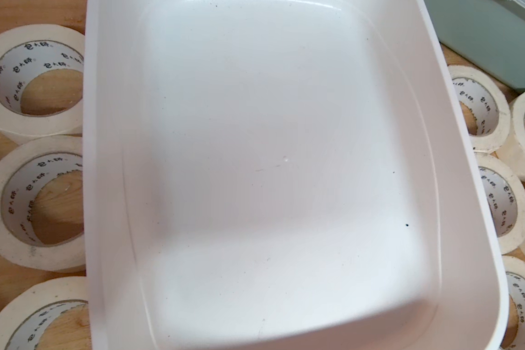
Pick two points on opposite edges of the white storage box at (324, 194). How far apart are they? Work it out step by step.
Actual size ≈ 33.1 cm
Endpoints: (85, 208), (480, 186)
Size in pixels = √((480 − 85)² + (208 − 186)²) = 396 px
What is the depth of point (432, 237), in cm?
34.9
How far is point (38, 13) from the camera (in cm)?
34.3
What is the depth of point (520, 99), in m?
0.402
